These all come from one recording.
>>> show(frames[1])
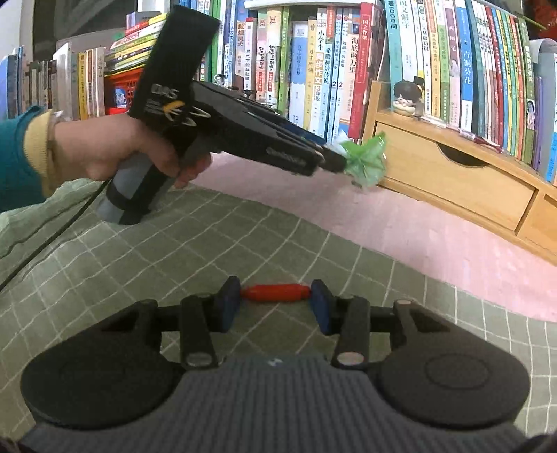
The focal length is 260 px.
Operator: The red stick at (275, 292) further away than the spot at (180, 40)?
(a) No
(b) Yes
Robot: b
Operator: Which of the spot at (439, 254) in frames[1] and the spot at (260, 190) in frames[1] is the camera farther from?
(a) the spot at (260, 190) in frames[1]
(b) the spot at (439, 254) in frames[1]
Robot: a
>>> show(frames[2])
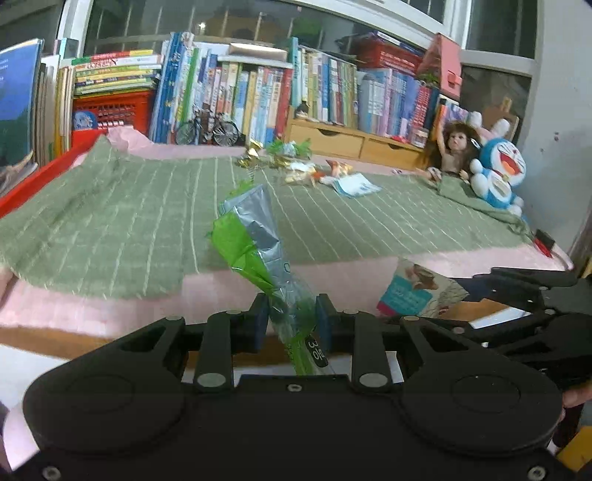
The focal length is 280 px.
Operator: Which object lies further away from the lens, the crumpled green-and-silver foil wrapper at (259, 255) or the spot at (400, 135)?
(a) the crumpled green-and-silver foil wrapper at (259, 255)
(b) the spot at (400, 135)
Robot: b
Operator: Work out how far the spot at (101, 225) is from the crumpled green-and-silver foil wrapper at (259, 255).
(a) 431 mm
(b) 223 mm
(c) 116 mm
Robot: b
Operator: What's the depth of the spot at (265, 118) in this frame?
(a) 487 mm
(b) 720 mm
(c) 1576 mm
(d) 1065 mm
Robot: b
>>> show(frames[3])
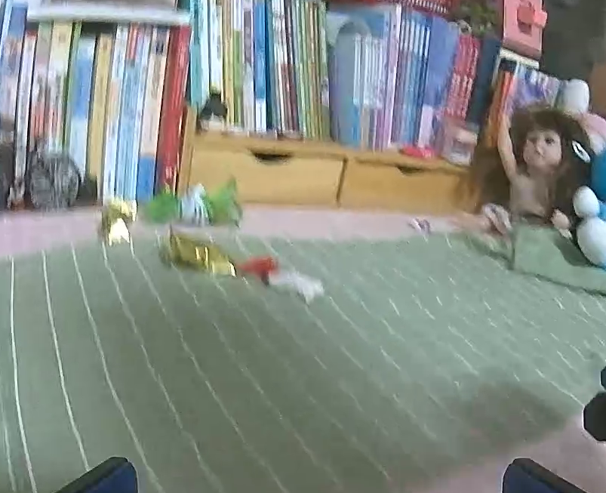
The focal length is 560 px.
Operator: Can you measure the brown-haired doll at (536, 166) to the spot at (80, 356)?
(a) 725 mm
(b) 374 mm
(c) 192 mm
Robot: a
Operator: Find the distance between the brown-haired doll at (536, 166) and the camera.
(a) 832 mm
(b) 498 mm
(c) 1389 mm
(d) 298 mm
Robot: a
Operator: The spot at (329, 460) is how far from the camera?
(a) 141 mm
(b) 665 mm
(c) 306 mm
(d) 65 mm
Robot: c
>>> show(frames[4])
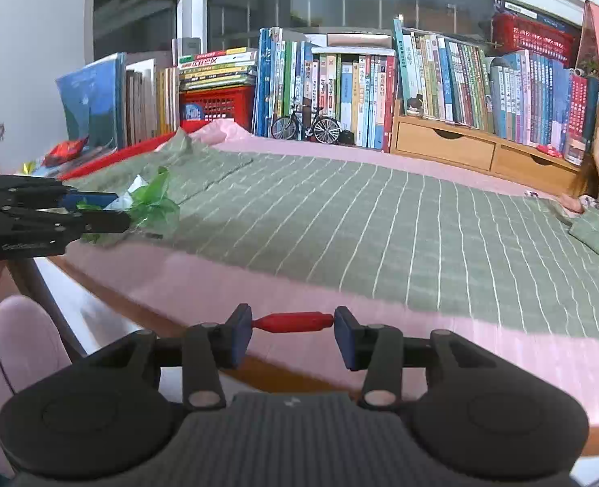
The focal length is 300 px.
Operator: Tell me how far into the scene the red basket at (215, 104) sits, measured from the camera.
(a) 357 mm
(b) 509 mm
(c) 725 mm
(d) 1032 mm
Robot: c
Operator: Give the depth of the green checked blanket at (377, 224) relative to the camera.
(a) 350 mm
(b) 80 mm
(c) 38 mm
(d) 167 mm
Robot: a
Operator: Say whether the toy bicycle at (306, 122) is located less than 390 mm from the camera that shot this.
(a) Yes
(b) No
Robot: b
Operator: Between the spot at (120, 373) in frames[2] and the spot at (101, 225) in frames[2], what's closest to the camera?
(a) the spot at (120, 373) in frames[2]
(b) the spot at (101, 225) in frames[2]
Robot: a
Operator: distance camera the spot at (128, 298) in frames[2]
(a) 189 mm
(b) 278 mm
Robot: a
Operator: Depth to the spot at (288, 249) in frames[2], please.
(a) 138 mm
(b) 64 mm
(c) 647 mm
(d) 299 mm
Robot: d
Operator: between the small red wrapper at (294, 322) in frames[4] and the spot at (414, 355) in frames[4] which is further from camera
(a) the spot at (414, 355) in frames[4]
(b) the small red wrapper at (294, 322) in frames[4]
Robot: b
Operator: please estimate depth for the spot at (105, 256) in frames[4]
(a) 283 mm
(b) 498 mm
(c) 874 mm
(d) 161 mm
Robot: a
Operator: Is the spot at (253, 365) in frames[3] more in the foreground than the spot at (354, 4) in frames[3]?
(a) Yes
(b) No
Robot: a
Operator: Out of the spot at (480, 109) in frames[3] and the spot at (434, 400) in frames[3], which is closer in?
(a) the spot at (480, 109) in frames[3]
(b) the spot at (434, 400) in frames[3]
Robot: b
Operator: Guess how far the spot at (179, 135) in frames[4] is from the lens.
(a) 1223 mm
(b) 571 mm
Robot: b
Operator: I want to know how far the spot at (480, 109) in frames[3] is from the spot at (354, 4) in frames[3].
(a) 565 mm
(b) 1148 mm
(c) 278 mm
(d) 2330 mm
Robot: c
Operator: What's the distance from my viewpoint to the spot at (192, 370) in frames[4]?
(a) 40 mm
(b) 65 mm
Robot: b
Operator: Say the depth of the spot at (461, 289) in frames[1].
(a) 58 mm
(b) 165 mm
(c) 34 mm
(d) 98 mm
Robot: b
